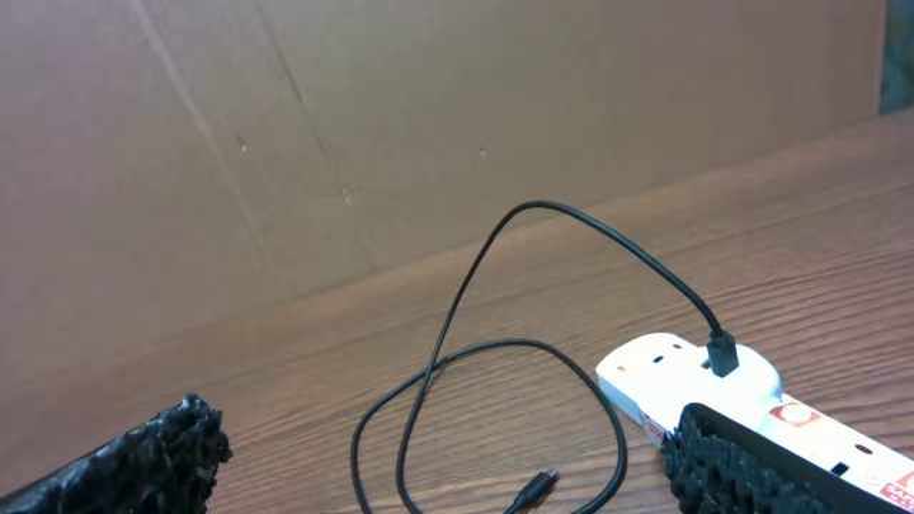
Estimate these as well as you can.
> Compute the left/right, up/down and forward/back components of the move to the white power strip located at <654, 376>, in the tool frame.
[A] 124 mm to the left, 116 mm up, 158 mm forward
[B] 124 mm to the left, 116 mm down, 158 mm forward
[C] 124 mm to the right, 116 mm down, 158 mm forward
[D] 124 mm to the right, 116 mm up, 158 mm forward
[C] 124 mm to the right, 116 mm down, 158 mm forward
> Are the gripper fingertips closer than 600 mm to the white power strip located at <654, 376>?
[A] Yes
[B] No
[A] Yes
